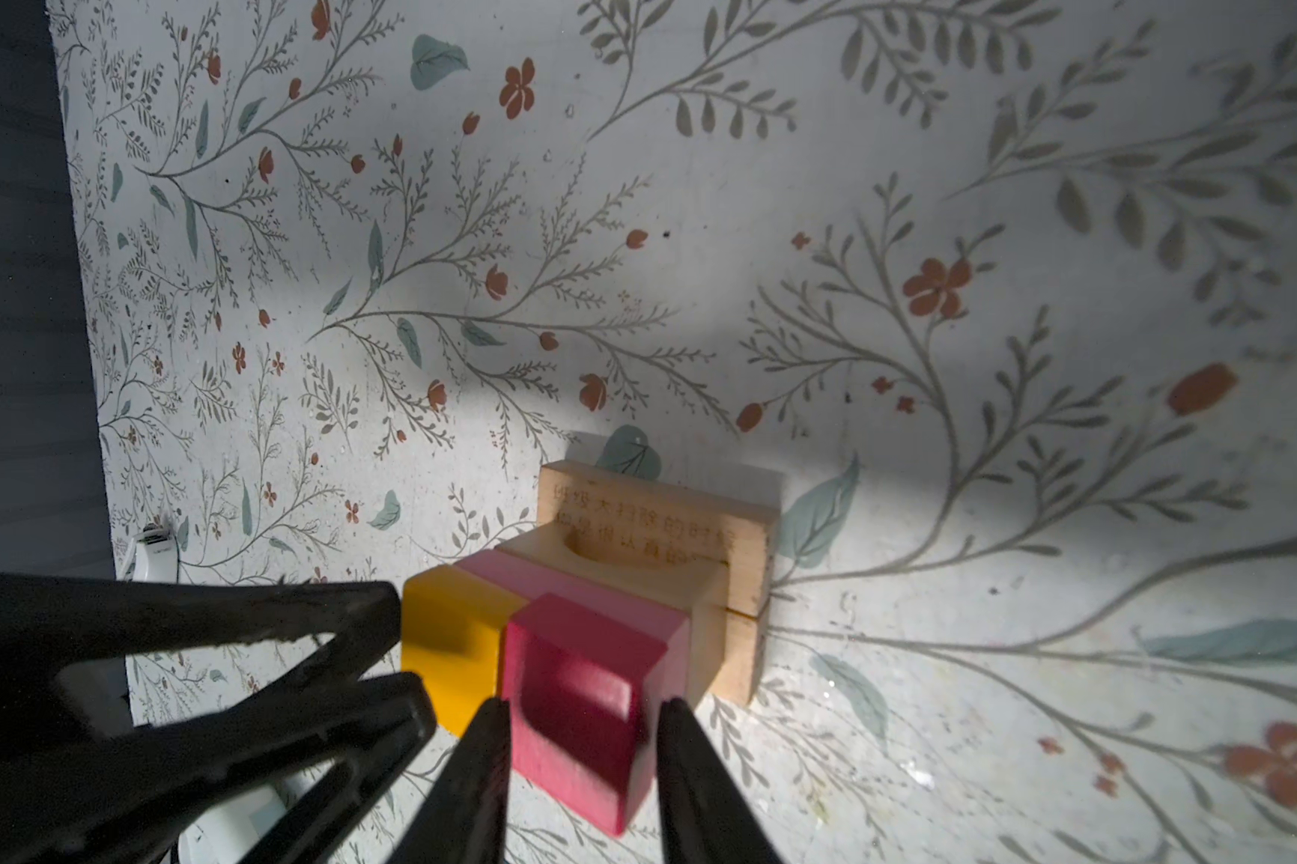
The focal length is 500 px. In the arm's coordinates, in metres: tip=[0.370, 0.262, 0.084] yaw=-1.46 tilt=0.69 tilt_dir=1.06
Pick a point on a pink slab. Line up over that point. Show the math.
Pink slab: at (582, 675)
Spot straight below the gripper: (579, 726)
Offset right in the picture ≈ 0.002 m
Offset up in the picture ≈ 0.011 m
Picture right, in the arm's axes = (cos(yaw), sin(yaw)) = (cos(-1.46), sin(-1.46)) = (0.111, -0.994)
Picture up, in the arm's axes = (-sin(yaw), cos(yaw)) = (0.994, 0.111)
Move = offset right * picture right + offset up * picture up = 0.002 * (0.111, -0.994) + 0.011 * (0.994, 0.111) = (0.011, -0.001) m
Target = tip + move = (0.370, 0.262) + (0.011, -0.001) = (0.381, 0.261) m
Distance to move = sqrt(0.011^2 + (-0.001)^2) = 0.011 m
Lined up to begin with (within 0.02 m)? 0.011 < 0.02, so yes
